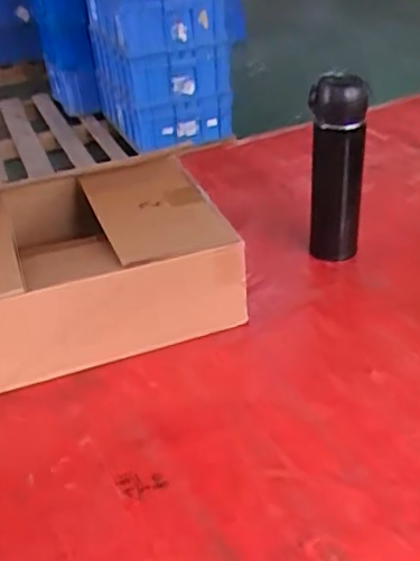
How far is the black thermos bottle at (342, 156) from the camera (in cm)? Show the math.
Edges: (338, 72), (338, 262)
True size ≈ 22.9 cm
Size in the image = 262 − 72 = 190 px
Focal length ≈ 660 px
Depth = focal length × true size ÷ size in the image = 660 × 22.9 ÷ 190 = 79.5 cm
